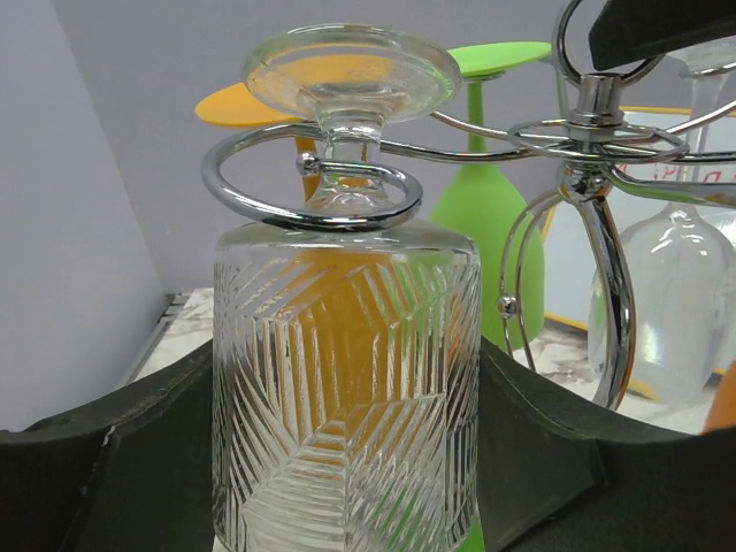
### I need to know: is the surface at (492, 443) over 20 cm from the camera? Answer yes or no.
No

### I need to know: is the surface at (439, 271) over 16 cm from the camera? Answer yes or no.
No

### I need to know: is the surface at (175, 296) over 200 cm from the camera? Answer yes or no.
No

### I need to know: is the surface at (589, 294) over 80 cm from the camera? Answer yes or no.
No

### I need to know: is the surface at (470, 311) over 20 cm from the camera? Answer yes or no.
No

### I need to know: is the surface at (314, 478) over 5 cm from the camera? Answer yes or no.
Yes

